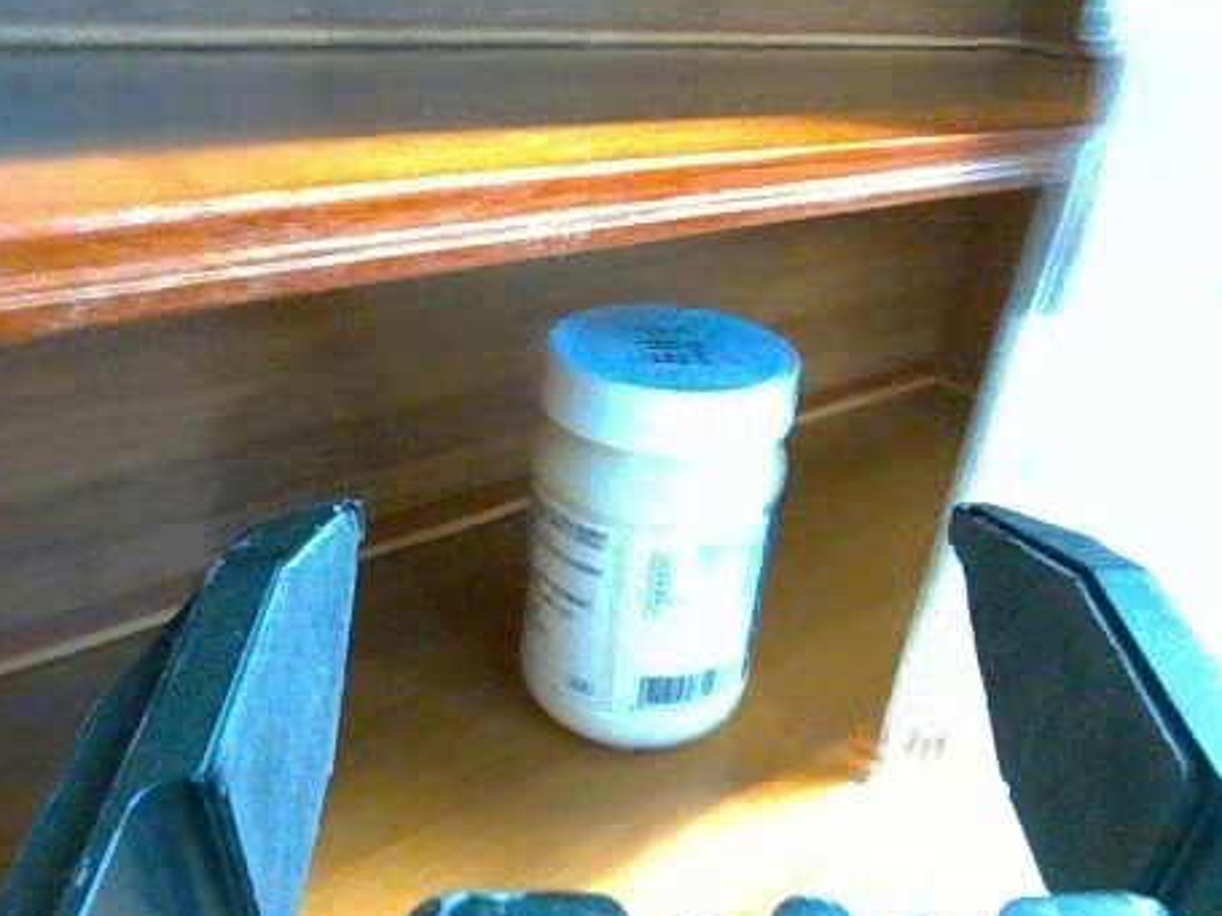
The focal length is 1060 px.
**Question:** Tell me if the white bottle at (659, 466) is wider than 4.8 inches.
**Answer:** no

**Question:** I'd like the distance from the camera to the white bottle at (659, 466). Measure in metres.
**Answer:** 0.265 metres or so.

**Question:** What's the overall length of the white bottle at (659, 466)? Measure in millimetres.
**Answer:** It measures roughly 123 millimetres.

